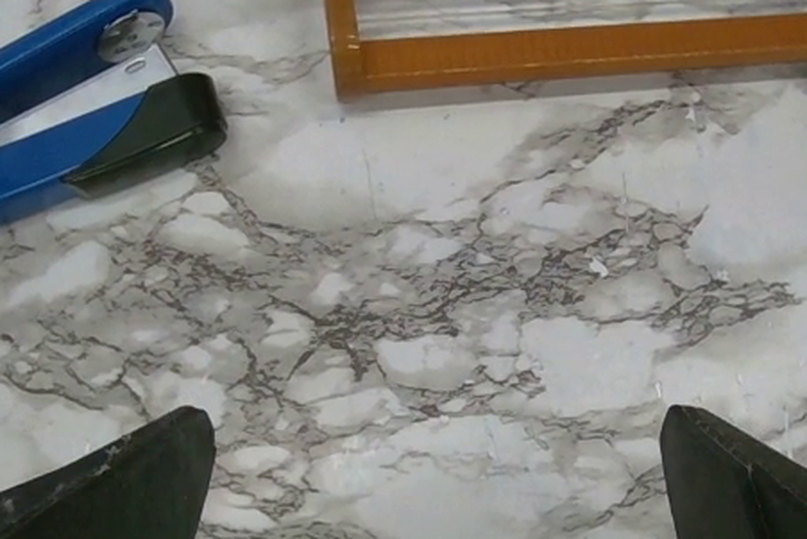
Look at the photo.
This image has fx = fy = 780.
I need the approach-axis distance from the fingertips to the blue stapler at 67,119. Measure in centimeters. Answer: 16.6 cm
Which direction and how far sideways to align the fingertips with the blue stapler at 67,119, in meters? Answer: left: 0.146 m
